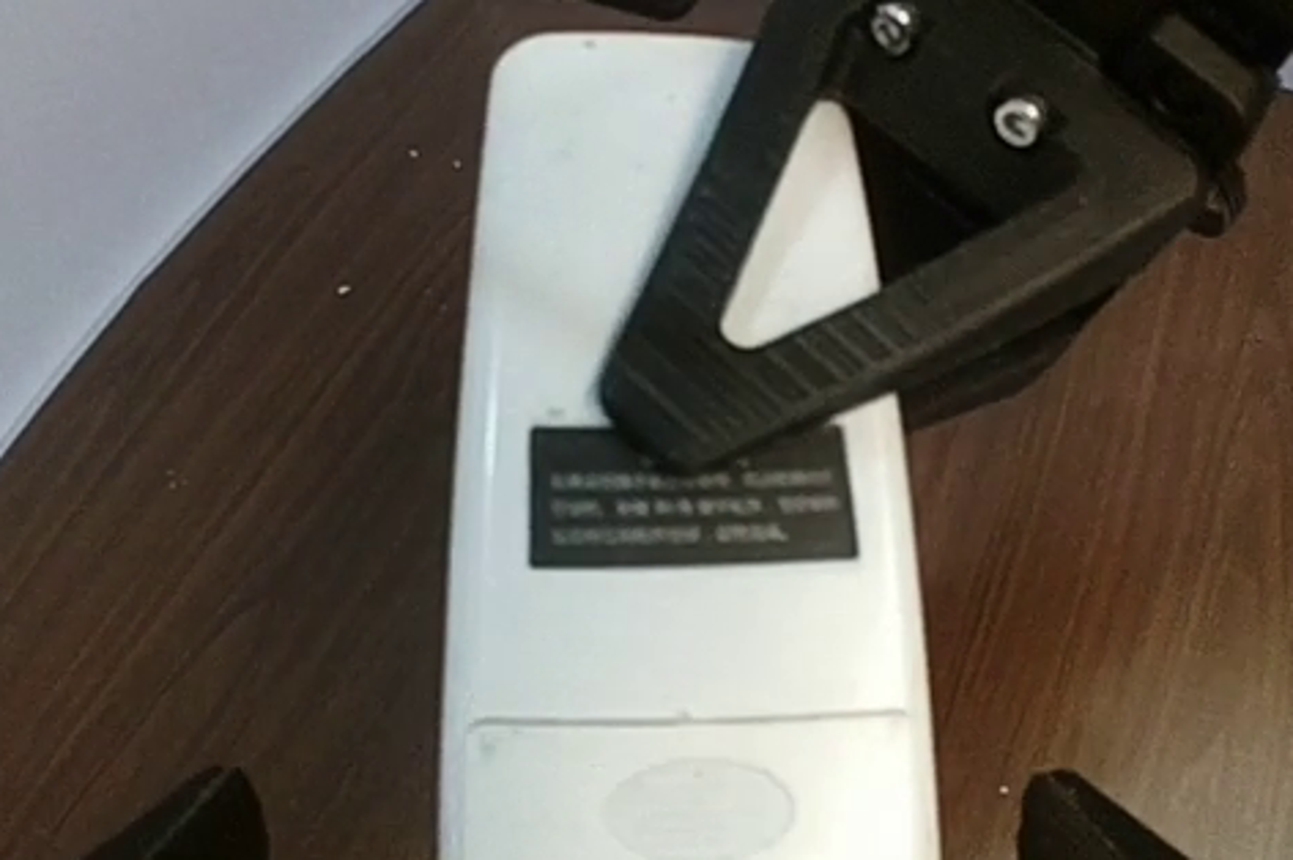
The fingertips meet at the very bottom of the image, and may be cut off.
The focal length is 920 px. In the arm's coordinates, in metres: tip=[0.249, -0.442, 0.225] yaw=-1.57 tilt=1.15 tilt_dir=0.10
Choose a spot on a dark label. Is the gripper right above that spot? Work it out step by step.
Dark label: pixel (609, 508)
Going straight down, the gripper lands at: (639, 835)
Error right in the picture ≈ 0.000 m
Error up in the picture ≈ 0.033 m
Picture right, in the arm's axes = (cos(yaw), sin(yaw)) = (cos(-1.57), sin(-1.57)) = (0.001, -1.000)
Picture up, in the arm's axes = (-sin(yaw), cos(yaw)) = (1.000, 0.001)
Move = error right * picture right + error up * picture up = 0.000 * (0.001, -1.000) + 0.033 * (1.000, 0.001) = (0.033, 0.000) m
Goal = tip + move = (0.249, -0.442) + (0.033, 0.000) = (0.282, -0.442) m
Length of the move = sqrt(0.033^2 + 0.000^2) = 0.033 m
Lined up (within 0.02 m)? 0.033 >= 0.02, so no
